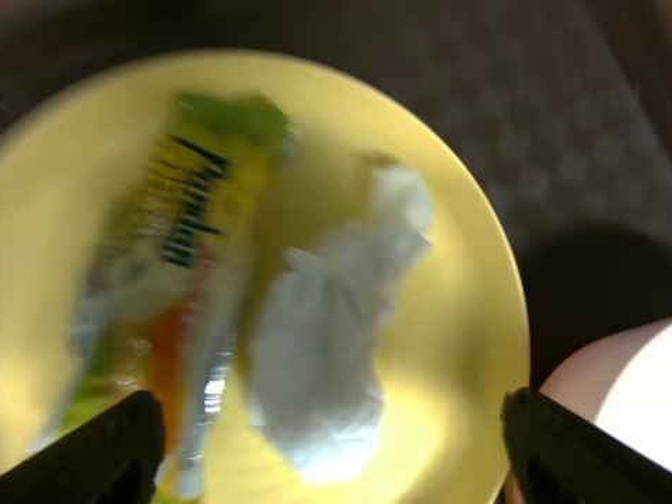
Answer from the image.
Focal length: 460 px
Prompt: I want to know how far point <157, 423> is from the camera. Answer in metres.
Response: It's roughly 0.093 m from the lens.

Prompt: Work out how far point <157, 423> is from point <53, 304>. Answer in metres.
Response: About 0.080 m.

Prompt: how far point <129, 447> from point <459, 185>
Answer in metres.
Response: roughly 0.119 m

Prompt: When you look at this photo, can you tell me which of the two, point <98, 347> or point <129, 447>, is positioned farther away from the camera that took it?
Response: Farther: point <98, 347>

Prompt: camera to point <53, 304> distance pls
Answer in metres.
Response: It's about 0.148 m away.

Prompt: What's the camera depth reading for point <459, 185> (metres)?
Response: Somewhere near 0.150 m.

Prompt: Find the distance between point <87, 28> and the camera. Answer in metres.
Response: Depth: 0.166 m.

